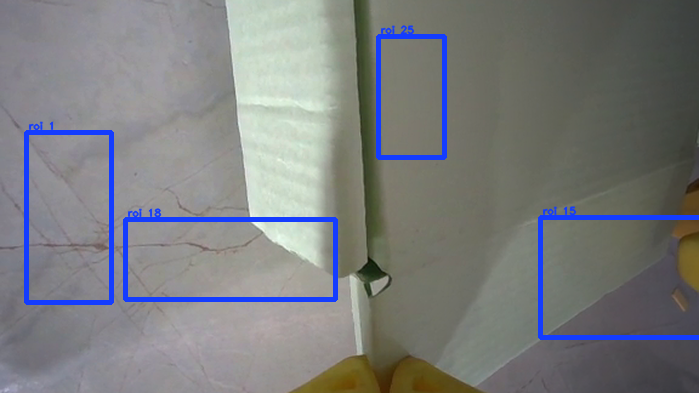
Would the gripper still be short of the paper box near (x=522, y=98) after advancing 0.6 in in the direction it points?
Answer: Yes.
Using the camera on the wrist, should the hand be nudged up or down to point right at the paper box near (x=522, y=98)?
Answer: Up, in the image.
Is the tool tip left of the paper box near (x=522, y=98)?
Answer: Yes.
